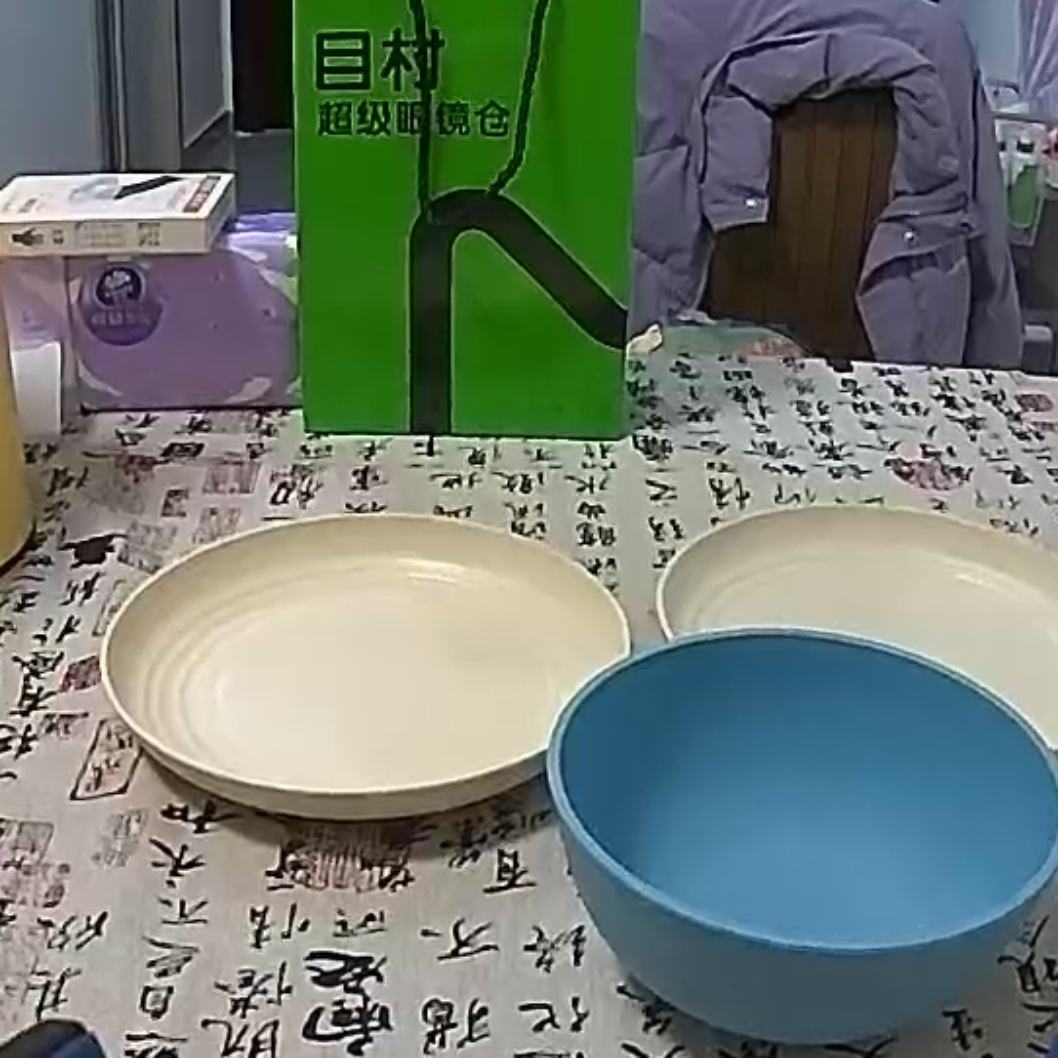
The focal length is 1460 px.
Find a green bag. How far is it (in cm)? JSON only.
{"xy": [469, 49], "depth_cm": 67.7}
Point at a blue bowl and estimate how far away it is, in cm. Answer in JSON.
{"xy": [805, 834], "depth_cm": 47.2}
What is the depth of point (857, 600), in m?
0.643
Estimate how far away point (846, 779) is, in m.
0.474
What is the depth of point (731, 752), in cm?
47.7
